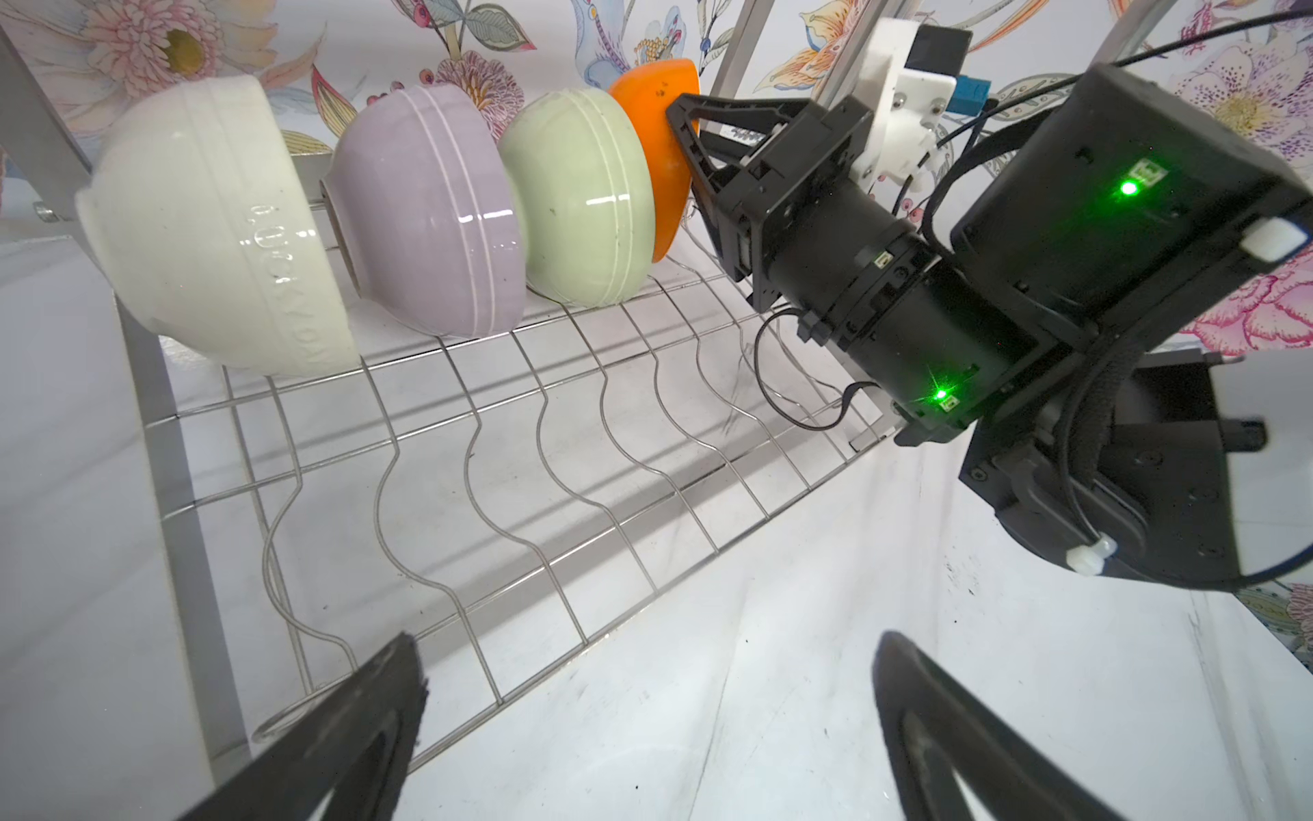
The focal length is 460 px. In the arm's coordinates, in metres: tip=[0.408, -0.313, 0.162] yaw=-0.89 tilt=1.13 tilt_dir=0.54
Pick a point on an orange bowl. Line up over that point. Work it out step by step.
Orange bowl: pixel (650, 87)
Going straight down, the gripper lands at: (547, 723)
Error right in the image ≈ 0.003 m
Error up in the image ≈ 0.274 m
Image right, in the arm's axes = (cos(yaw), sin(yaw)) = (cos(-0.89), sin(-0.89)) = (0.629, -0.777)
Image up, in the arm's axes = (-sin(yaw), cos(yaw)) = (0.777, 0.629)
Move = error right · image right + error up · image up = 0.003 · (0.629, -0.777) + 0.274 · (0.777, 0.629) = (0.215, 0.170) m
New position = tip + move = (0.408, -0.313) + (0.215, 0.170) = (0.623, -0.143) m
Length of the move = √(0.215² + 0.170²) = 0.274 m
Lined up before moving (within 0.02 m)? 0.274 ≥ 0.02, so no
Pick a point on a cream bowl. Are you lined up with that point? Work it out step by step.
Cream bowl: pixel (193, 212)
Going straight down, the gripper lands at: (547, 723)
Error right in the image ≈ -0.148 m
Error up in the image ≈ 0.121 m
Image right, in the arm's axes = (cos(yaw), sin(yaw)) = (cos(-0.89), sin(-0.89)) = (0.629, -0.777)
Image up, in the arm's axes = (-sin(yaw), cos(yaw)) = (0.777, 0.629)
Move = error right · image right + error up · image up = -0.148 · (0.629, -0.777) + 0.121 · (0.777, 0.629) = (0.001, 0.191) m
New position = tip + move = (0.408, -0.313) + (0.001, 0.191) = (0.409, -0.122) m
Length of the move = √(0.001² + 0.191²) = 0.191 m
Lined up (within 0.02 m)? 0.191 ≥ 0.02, so no
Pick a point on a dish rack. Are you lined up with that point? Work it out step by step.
Dish rack: pixel (476, 494)
Going straight down, the gripper lands at: (547, 723)
Error right in the image ≈ -0.052 m
Error up in the image ≈ 0.098 m
Image right, in the arm's axes = (cos(yaw), sin(yaw)) = (cos(-0.89), sin(-0.89)) = (0.629, -0.777)
Image up, in the arm's axes = (-sin(yaw), cos(yaw)) = (0.777, 0.629)
Move = error right · image right + error up · image up = -0.052 · (0.629, -0.777) + 0.098 · (0.777, 0.629) = (0.043, 0.102) m
New position = tip + move = (0.408, -0.313) + (0.043, 0.102) = (0.451, -0.211) m
Length of the move = √(0.043² + 0.102²) = 0.111 m
Lined up (within 0.02 m)? 0.111 ≥ 0.02, so no
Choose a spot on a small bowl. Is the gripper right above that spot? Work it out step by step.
Small bowl: pixel (572, 149)
Going straight down, the gripper lands at: (547, 723)
Error right in the image ≈ -0.033 m, after correcting for the viewing angle (in raw pixels, the point is right of the landing spot)
Error up in the image ≈ 0.211 m
Image right, in the arm's axes = (cos(yaw), sin(yaw)) = (cos(-0.89), sin(-0.89)) = (0.629, -0.777)
Image up, in the arm's axes = (-sin(yaw), cos(yaw)) = (0.777, 0.629)
Move = error right · image right + error up · image up = -0.033 · (0.629, -0.777) + 0.211 · (0.777, 0.629) = (0.143, 0.158) m
New position = tip + move = (0.408, -0.313) + (0.143, 0.158) = (0.551, -0.155) m
Length of the move = √(0.143² + 0.158²) = 0.213 m
Lined up (within 0.02 m)? 0.213 ≥ 0.02, so no
